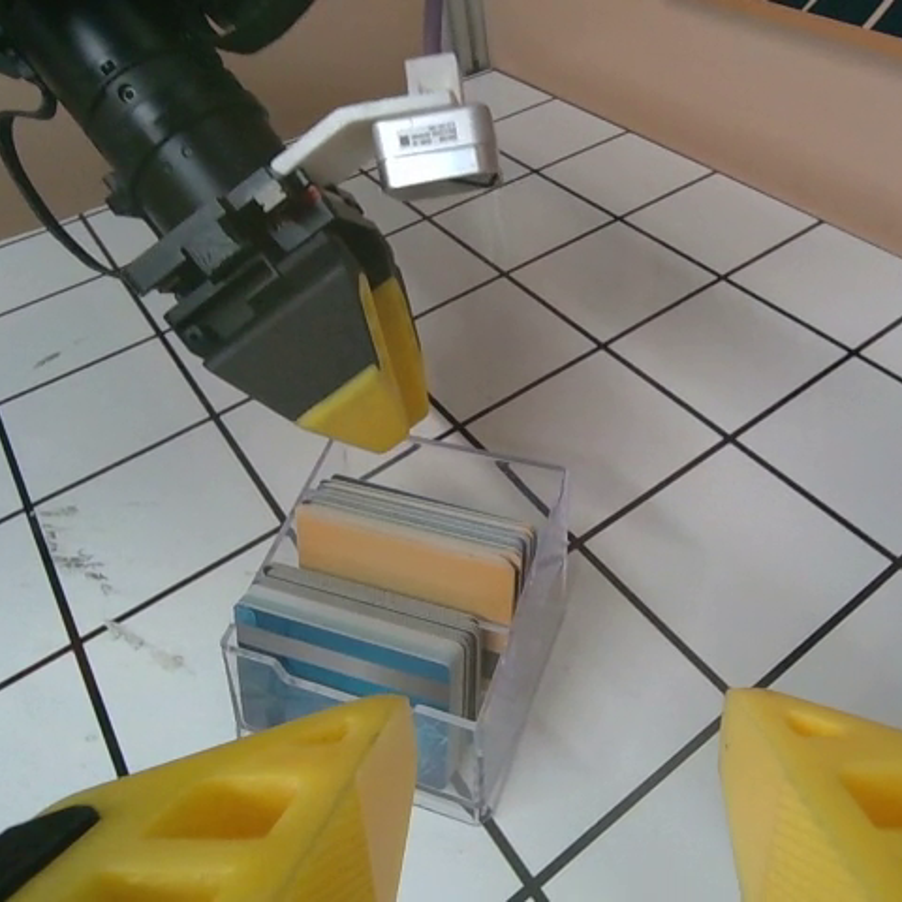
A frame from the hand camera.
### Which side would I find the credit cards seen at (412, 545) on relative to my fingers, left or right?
Left

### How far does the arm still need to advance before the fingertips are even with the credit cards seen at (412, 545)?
6.0 inches

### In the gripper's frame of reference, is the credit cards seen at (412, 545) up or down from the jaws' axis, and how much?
2.9 inches down

